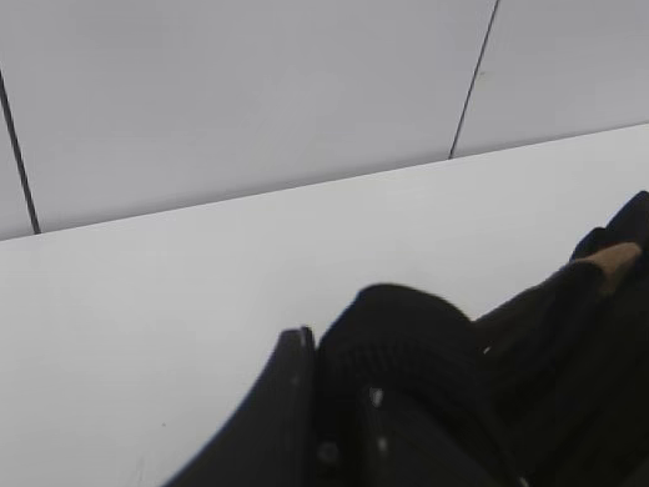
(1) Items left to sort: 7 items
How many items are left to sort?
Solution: 7 items
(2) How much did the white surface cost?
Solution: The photo can't show what the white surface cost, so I can't tell.
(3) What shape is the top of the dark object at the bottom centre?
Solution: Its top is rounded, like a dome.
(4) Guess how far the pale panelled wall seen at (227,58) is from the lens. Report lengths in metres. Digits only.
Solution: 0.46
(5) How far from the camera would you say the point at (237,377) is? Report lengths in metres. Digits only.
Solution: 0.42
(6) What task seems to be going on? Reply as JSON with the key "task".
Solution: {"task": "unclear"}
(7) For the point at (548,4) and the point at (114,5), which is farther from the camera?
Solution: point at (548,4)
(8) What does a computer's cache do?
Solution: It keeps often-used data close at hand so it can be reached faster.
